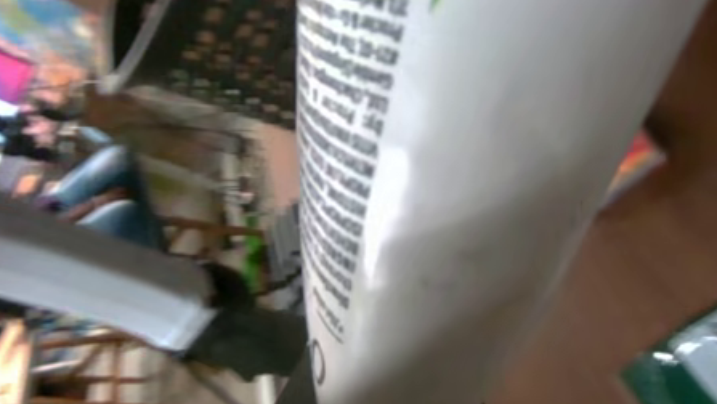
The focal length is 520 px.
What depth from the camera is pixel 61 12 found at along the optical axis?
7.286ft

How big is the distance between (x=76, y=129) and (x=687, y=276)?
237.2 centimetres

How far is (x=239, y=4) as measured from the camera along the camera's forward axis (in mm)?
436

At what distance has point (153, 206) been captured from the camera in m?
1.874

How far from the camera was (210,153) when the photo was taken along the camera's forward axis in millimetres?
2752

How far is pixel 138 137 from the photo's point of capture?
2496mm

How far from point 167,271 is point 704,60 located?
1.432 ft

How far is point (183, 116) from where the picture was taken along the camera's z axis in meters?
2.657

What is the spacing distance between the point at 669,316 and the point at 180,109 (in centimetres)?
261.2

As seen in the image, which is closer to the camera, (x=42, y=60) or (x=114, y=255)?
(x=114, y=255)

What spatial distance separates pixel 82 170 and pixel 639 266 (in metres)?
2.042

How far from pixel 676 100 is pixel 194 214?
253.4 cm

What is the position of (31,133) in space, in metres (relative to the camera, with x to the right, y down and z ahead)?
(-1.345, -0.282, 2.154)

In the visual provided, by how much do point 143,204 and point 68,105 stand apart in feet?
2.870

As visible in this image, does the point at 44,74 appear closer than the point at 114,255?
No

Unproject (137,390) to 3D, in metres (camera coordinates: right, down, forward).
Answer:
(-1.056, 0.899, 2.539)

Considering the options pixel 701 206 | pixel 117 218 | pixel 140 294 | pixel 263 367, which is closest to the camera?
pixel 701 206

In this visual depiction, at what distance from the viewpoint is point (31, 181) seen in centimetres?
211.3

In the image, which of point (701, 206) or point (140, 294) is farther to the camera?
point (140, 294)

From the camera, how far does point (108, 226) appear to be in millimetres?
1692

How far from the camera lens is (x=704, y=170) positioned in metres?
0.334

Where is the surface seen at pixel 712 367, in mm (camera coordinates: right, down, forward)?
(201, 94, 291)

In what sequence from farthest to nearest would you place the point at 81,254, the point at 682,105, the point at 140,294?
the point at 140,294 → the point at 81,254 → the point at 682,105
